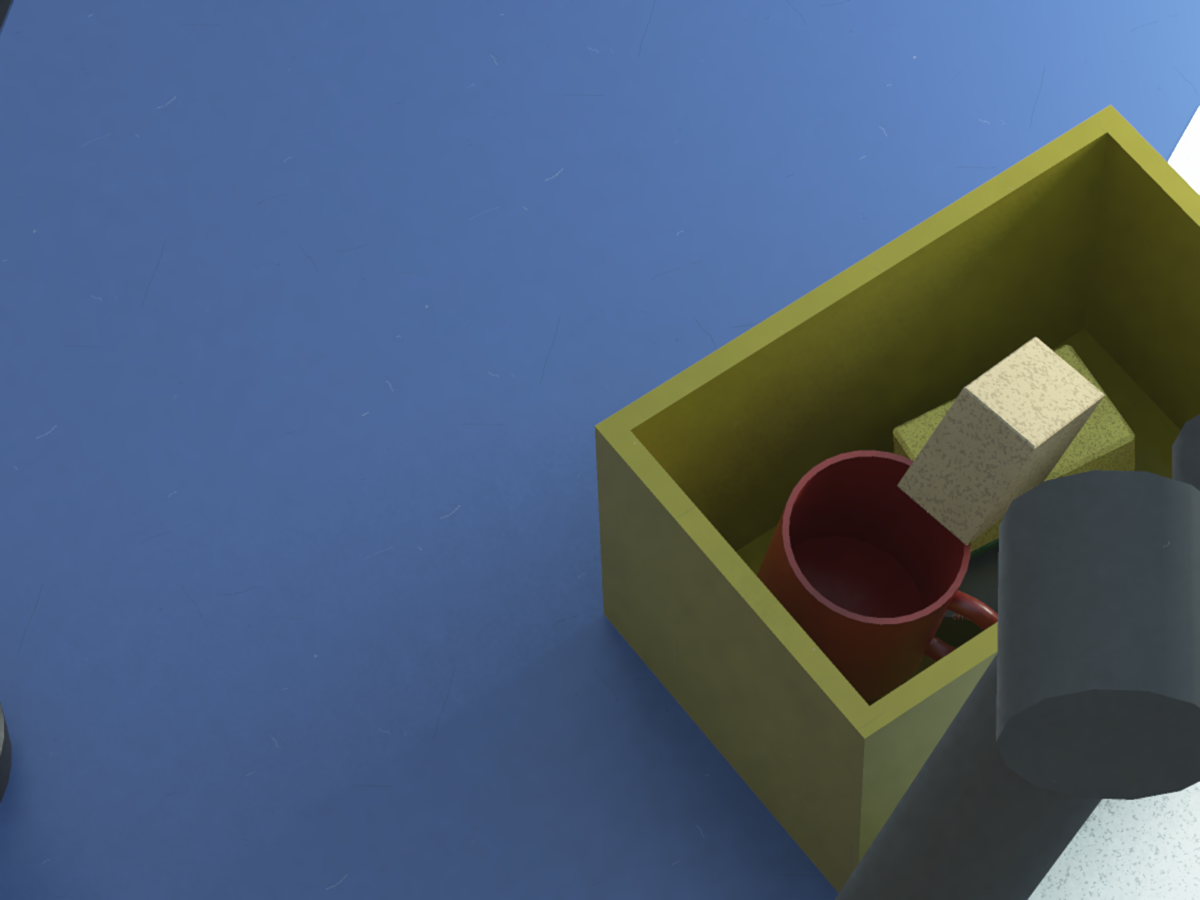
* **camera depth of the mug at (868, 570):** 2.19 m
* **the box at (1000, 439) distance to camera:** 2.06 m
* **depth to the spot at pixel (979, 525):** 2.08 m
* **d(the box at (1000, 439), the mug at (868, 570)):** 0.15 m
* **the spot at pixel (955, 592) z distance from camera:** 2.10 m
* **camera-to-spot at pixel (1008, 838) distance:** 1.72 m
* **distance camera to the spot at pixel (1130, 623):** 1.61 m
